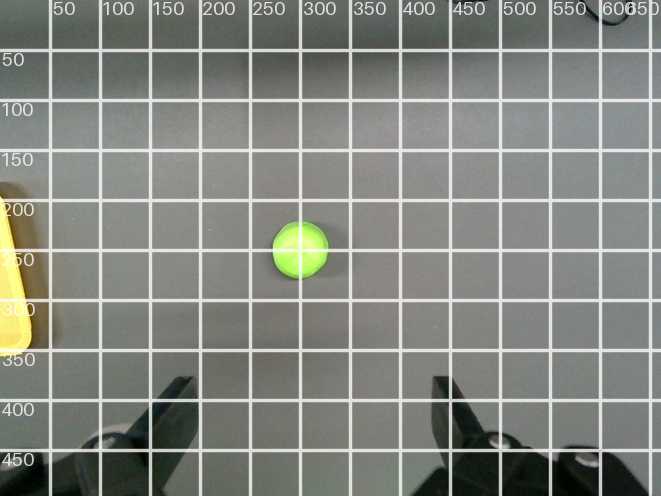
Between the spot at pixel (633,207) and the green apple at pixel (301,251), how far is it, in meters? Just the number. 0.477
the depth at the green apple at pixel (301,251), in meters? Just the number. 0.520
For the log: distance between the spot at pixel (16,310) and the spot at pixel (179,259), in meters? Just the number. 0.272
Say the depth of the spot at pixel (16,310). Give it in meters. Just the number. 0.613
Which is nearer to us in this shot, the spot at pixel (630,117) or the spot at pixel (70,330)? spot at pixel (630,117)
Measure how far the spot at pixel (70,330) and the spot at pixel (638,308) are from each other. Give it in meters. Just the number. 0.872
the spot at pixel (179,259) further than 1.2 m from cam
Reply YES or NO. NO
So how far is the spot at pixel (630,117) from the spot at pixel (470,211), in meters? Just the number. 0.248
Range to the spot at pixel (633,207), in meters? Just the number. 0.565
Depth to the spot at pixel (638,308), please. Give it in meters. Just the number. 0.590
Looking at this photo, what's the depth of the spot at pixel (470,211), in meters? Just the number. 0.574
